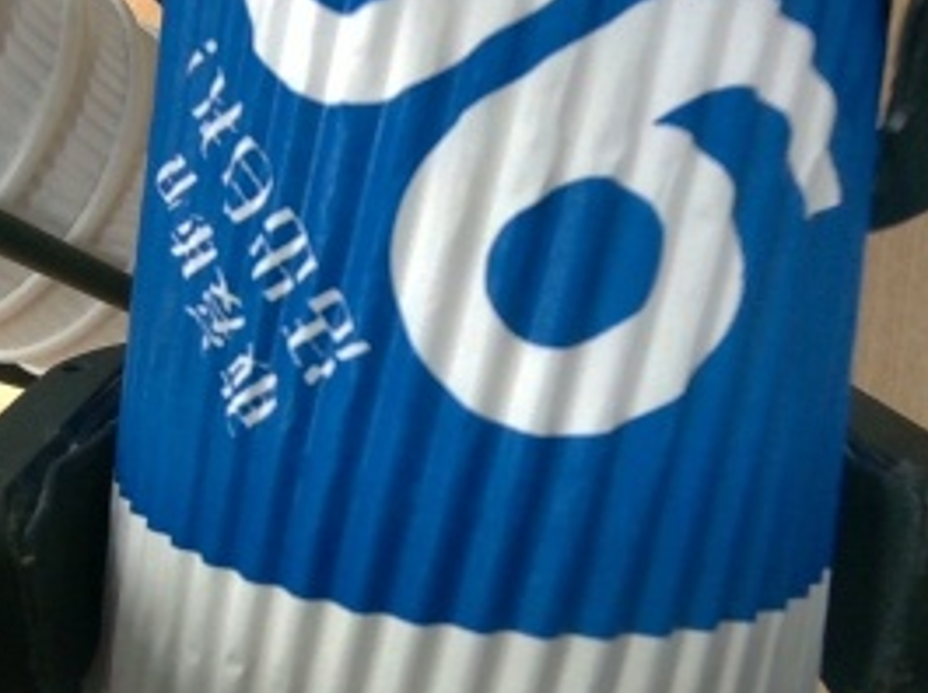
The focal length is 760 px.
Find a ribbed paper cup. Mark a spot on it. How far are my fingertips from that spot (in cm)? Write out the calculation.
Where the fingertips would meet: pixel (452, 416), depth ~ 11.2 cm
Ribbed paper cup: pixel (506, 211), depth ~ 5.2 cm
Ahead = object depth - fingertip depth = 5.2 - 11.2 = -6.0 cm
Right of the fingertips ~ -0.2 cm
Down from the fingertips ~ -1.5 cm
Distance = sqrt(ahead**2 + right**2 + down**2) = sqrt((-6.0)**2 + (-0.2)**2 + (-1.5)**2) = 6.2 cm
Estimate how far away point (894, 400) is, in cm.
13.2
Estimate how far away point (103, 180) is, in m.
0.130
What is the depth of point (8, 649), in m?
0.070
